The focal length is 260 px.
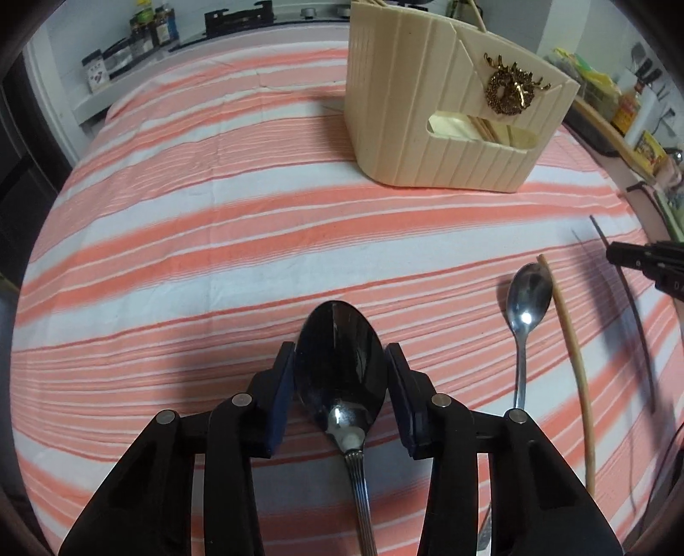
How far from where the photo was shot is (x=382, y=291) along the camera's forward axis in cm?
14.3

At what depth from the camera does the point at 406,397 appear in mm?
78

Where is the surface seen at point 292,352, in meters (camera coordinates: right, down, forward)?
(-0.019, 0.029, 0.105)

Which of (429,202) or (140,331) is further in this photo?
(429,202)

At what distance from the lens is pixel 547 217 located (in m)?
0.18

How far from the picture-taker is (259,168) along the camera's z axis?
0.18 metres

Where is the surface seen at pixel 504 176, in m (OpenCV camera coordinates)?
(0.134, -0.087, 0.172)

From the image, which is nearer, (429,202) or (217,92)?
(429,202)

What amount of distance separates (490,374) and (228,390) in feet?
0.46

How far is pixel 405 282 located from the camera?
0.15 m

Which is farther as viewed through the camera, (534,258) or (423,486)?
(534,258)

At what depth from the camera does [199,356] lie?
12.2 centimetres

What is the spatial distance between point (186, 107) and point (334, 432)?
385mm

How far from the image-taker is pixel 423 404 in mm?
75

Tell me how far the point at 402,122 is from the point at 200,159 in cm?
17.1

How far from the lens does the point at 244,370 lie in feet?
0.40

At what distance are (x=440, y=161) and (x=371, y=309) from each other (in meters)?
0.11
